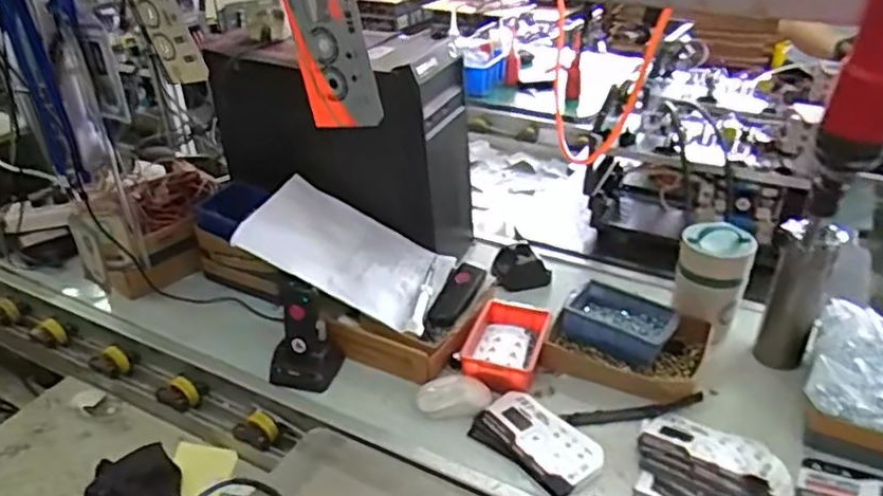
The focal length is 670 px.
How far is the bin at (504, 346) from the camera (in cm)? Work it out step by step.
Edge pixels: (519, 303), (490, 390)
Physical size ~ 13.0 cm
Size in pixels = sqrt((519 - 490)**2 + (390 - 303)**2) = 92 px
Depth = focal length * physical size / size in pixels = 670 * 13.0 / 92 = 94.7 cm
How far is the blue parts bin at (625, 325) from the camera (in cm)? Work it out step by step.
Edge pixels: (563, 306), (666, 346)
Physical size ~ 16.0 cm
Size in pixels = sqrt((666 - 563)**2 + (346 - 306)**2) = 110 px
Depth = focal length * physical size / size in pixels = 670 * 16.0 / 110 = 97.5 cm
